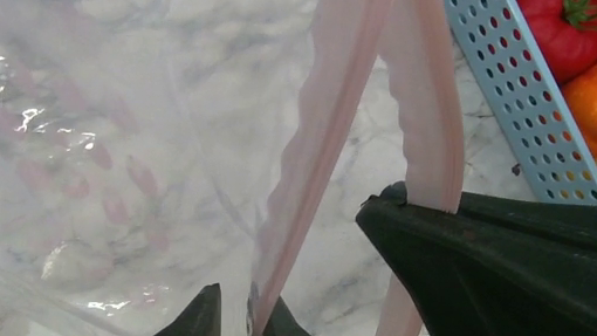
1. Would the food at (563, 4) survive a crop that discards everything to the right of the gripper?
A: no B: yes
A
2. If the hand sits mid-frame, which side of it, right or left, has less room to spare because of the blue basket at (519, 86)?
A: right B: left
A
